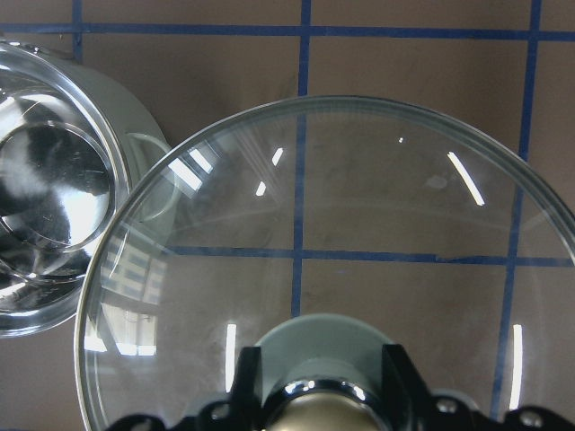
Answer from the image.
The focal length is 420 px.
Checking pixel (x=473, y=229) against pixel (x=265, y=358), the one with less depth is pixel (x=265, y=358).
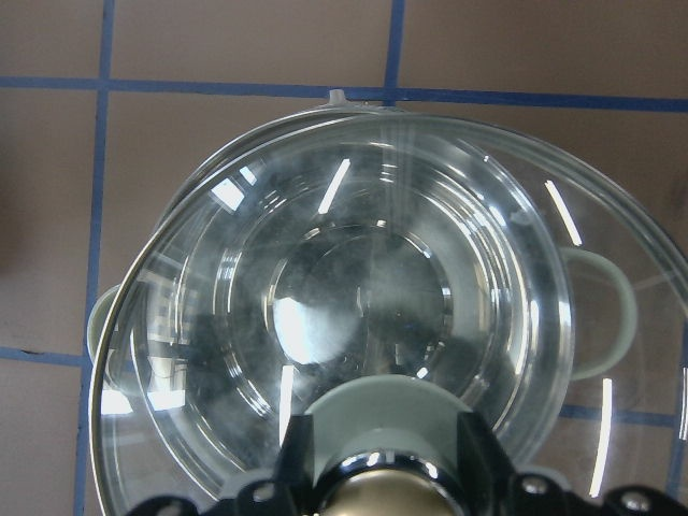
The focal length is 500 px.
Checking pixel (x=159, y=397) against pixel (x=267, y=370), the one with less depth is pixel (x=159, y=397).
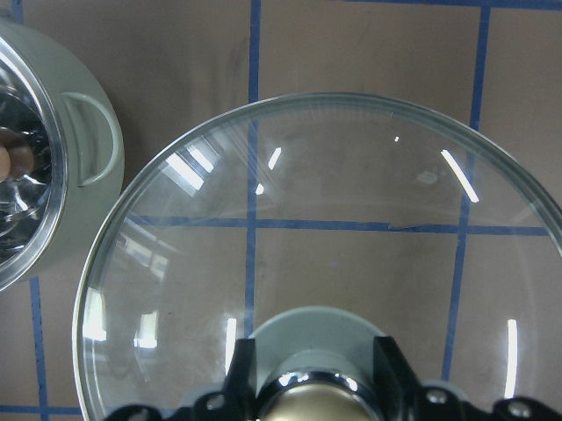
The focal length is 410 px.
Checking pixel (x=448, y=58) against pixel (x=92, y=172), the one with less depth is pixel (x=92, y=172).
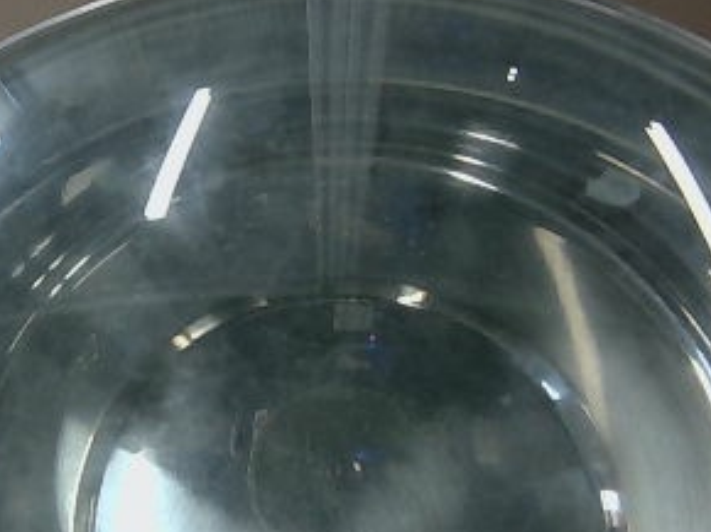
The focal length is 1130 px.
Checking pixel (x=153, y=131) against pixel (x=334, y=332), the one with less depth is pixel (x=153, y=131).
